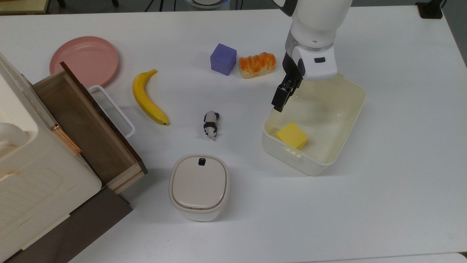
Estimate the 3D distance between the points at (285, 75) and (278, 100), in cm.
5.8
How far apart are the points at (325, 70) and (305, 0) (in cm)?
13.4
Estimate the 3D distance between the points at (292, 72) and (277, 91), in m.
0.053
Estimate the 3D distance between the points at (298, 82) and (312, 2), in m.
0.219
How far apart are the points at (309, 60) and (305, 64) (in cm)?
1.1
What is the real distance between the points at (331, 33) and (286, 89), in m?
0.154
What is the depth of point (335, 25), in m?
0.561
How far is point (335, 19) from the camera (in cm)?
54.9
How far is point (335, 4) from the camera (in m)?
0.523
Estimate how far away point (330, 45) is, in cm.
61.7
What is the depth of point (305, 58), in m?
0.610
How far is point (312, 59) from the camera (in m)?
0.611
